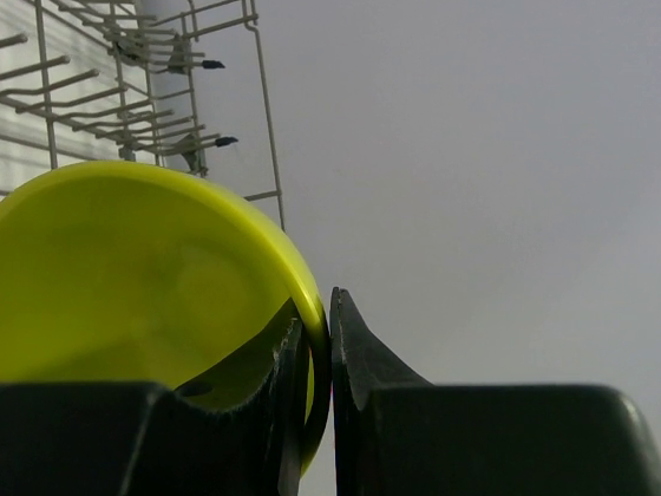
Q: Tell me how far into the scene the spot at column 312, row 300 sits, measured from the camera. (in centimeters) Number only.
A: 12.0
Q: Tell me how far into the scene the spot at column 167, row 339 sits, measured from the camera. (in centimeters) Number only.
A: 17.8
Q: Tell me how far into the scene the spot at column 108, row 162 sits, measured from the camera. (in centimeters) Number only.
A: 12.2
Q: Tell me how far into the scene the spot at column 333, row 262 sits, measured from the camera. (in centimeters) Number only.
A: 57.5
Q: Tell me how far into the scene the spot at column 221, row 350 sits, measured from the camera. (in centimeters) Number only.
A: 17.6
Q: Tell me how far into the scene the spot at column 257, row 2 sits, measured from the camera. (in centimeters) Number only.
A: 58.3
